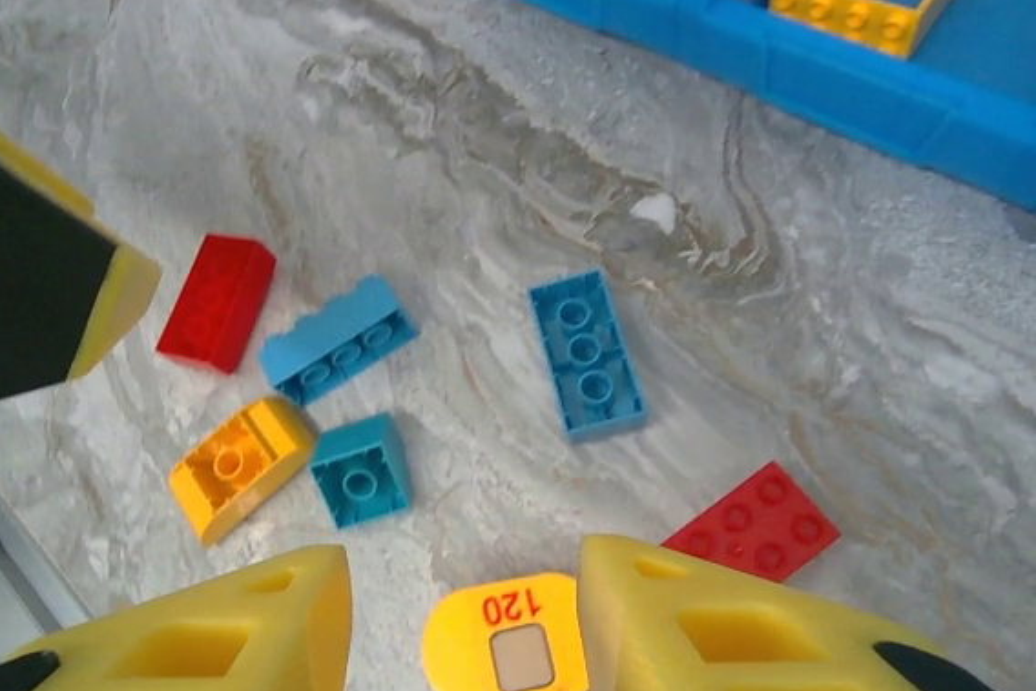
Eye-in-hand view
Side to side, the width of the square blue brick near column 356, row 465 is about 3.5 cm.
